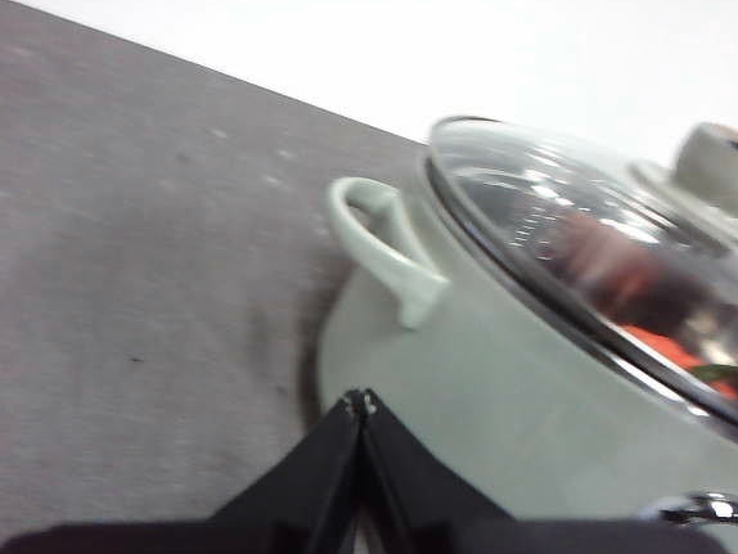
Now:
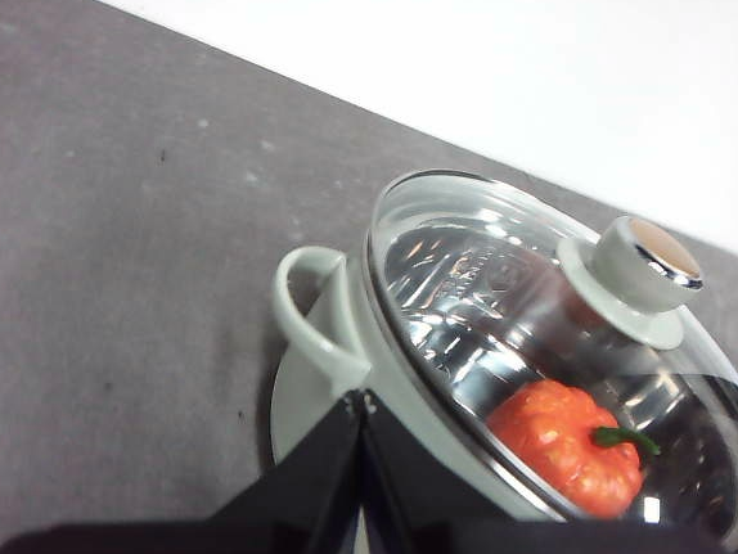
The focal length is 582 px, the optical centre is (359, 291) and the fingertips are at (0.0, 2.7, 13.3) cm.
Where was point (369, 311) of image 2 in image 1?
[440, 227]
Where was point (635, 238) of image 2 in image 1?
[725, 135]
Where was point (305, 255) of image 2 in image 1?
[356, 186]
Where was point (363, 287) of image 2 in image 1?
[428, 206]
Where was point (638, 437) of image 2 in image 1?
out of view
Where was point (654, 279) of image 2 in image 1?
out of view
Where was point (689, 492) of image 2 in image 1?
out of view
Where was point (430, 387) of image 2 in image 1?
[531, 290]
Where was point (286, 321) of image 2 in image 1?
[350, 237]
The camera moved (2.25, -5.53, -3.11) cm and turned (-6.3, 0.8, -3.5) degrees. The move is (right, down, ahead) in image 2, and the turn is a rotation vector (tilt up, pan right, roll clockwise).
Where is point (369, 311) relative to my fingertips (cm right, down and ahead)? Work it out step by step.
Same point in image 1: (440, 227)
Lens distortion: small
With the camera's turn undone = (440, 227) rotated by (6.3, -0.8, 3.5) degrees = (439, 166)
Parallax in y = 166 - 311 = -145 px
Pixels from centre = 166 - 291 = -125 px
Depth = (focal length × move down - pixels from centre × move ahead) / parallax = (582 × (-5.53) - (-125) × (-3.11)) / (-145) = (-3218.46 - 388.75) / (-145) = -3607.21 / (-145) = 24.9 cm
Right of the camera = (x - centre x) × depth / focal length = (369 - 359) × 24.9 / 582 = 0.4 cm
Down from the camera = (y - centre y) × depth / focal length = (311 - 291) × 24.9 / 582 = 0.9 cm
From the fingertips = (right, down, depth) - fingertips = (0.4, 0.9, 24.9) - (0.0, 2.7, 13.3) = (0.4, -1.8, 11.6) cm
Between the fingers? no
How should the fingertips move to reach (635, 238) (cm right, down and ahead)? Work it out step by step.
Same point in image 1: (725, 135)
Lens distortion: small
With the camera's turn undone = (725, 135) rotated by (6.3, -0.8, 3.5) degrees = (737, 89)
Parallax in y = 89 - 238 = -149 px
Pixels from centre = 89 - 291 = -202 px
Depth = (focal length × move down - pixels from centre × move ahead) / parallax = (582 × (-5.53) - (-202) × (-3.11)) / (-149) = (-3218.46 - 628.22) / (-149) = -3846.68 / (-149) = 25.8 cm
Right of the camera = (x - centre x) × depth / focal length = (635 - 359) × 25.8 / 582 = 12.2 cm
Down from the camera = (y - centre y) × depth / focal length = (238 - 291) × 25.8 / 582 = -2.3 cm
From the fingertips = (right, down, depth) - fingertips = (12.2, -2.3, 25.8) - (0.0, 2.7, 13.3) = (12.2, -5.0, 12.5) cm
Between the fingers? no
